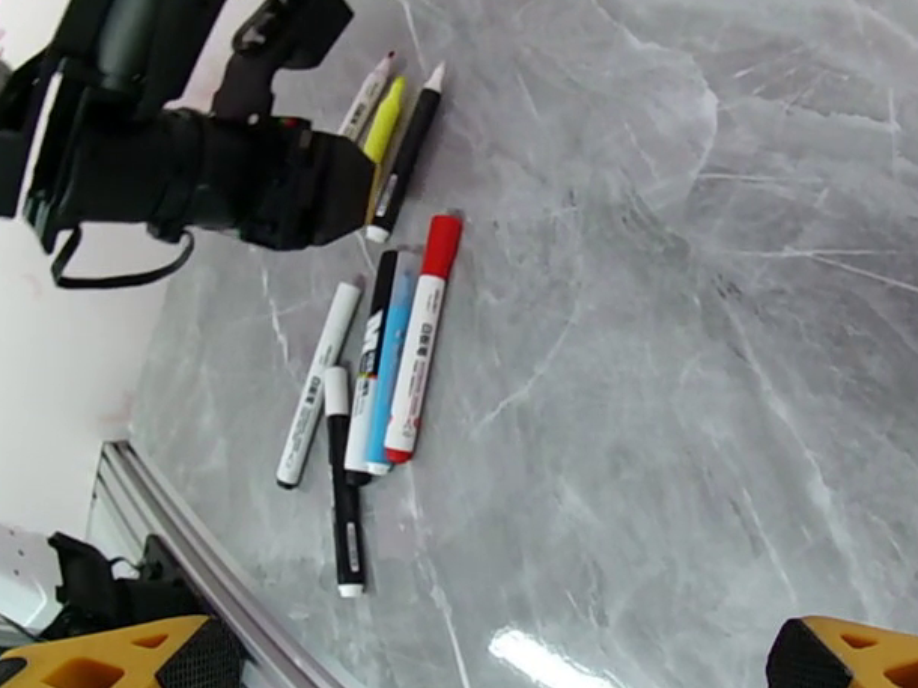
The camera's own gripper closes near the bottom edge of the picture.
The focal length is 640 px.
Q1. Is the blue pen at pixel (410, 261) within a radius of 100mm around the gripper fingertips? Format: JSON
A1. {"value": false}

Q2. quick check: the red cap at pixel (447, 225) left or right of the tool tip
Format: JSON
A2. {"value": "left"}

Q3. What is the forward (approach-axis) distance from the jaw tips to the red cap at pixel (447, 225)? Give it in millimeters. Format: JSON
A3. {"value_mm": 304}

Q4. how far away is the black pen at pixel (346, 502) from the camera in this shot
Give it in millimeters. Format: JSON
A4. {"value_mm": 367}

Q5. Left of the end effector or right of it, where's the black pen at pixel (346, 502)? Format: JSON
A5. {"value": "left"}

